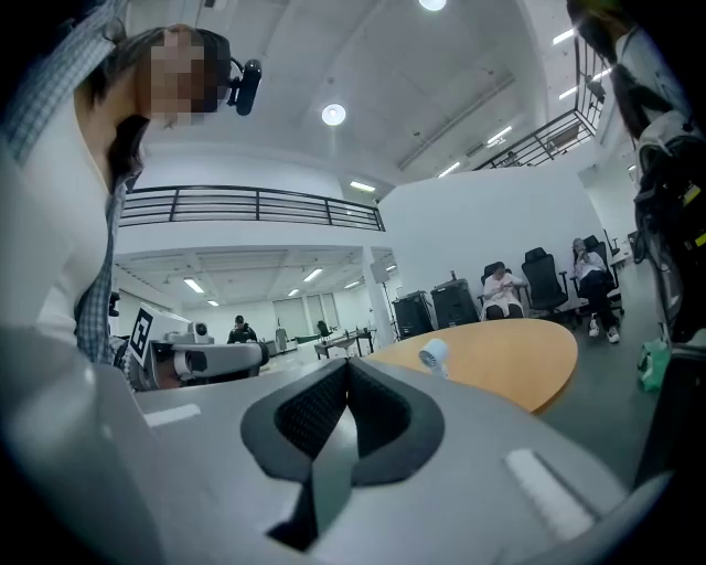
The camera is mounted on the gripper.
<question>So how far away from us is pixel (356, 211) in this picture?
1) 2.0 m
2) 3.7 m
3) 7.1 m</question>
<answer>2</answer>
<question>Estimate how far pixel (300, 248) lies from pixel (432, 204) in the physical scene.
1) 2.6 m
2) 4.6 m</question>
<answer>1</answer>
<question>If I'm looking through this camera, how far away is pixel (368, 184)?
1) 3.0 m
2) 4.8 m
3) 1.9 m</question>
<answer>2</answer>
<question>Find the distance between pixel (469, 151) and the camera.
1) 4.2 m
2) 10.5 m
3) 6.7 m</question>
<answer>1</answer>
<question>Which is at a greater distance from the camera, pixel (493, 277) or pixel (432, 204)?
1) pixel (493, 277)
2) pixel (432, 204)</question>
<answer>2</answer>
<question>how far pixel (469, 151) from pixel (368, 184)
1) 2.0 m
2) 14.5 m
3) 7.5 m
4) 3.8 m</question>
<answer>4</answer>
